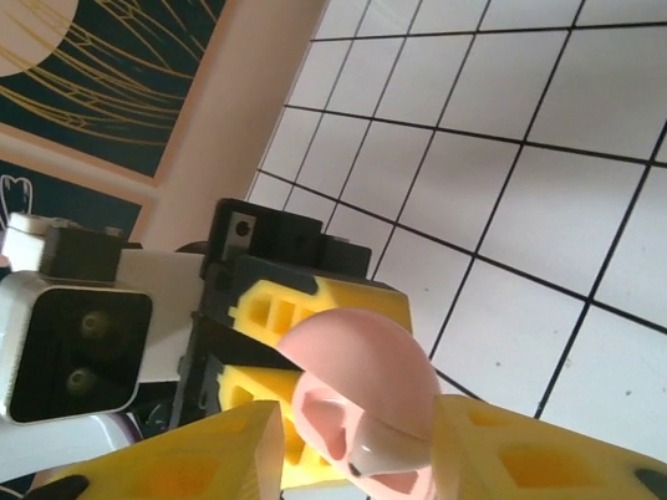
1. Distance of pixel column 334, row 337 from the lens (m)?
Looks like 0.110 m.
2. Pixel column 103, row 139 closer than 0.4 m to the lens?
No.
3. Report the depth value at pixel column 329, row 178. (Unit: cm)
Roughly 58.3 cm from the viewpoint.
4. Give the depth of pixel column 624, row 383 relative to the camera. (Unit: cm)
About 29.9 cm.
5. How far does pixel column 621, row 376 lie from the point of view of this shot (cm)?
It's about 30.1 cm away.
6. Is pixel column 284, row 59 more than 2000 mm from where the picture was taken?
No.
